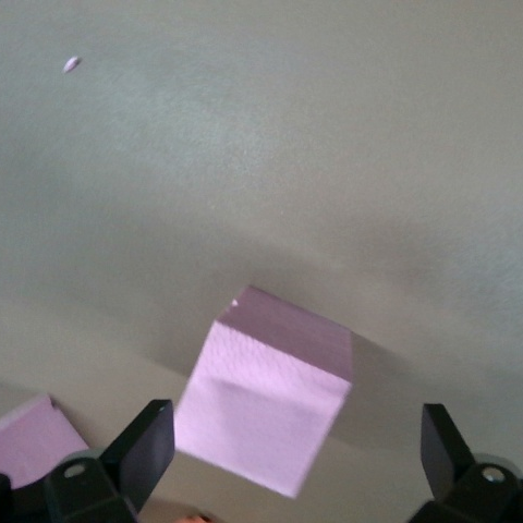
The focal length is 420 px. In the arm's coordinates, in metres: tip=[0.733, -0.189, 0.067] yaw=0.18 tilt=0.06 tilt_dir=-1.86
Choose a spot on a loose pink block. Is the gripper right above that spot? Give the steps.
Loose pink block: pixel (266, 405)
Going straight down, the gripper lands at: (300, 414)
Gap right in the picture ≈ -0.014 m
Gap up in the picture ≈ 0.003 m
Picture right, in the arm's axes = (cos(yaw), sin(yaw)) = (cos(0.18), sin(0.18)) = (0.984, 0.179)
Picture up, in the arm's axes = (-sin(yaw), cos(yaw)) = (-0.179, 0.984)
Move = gap right × picture right + gap up × picture up = -0.014 × (0.984, 0.179) + 0.003 × (-0.179, 0.984) = (-0.014, 0.000) m
Goal = tip + move = (0.733, -0.189) + (-0.014, 0.000) = (0.719, -0.189) m
Length of the move = √((-0.014)² + 0.000²) = 0.014 m
Lined up (within 0.02 m)? 0.014 < 0.02, so yes
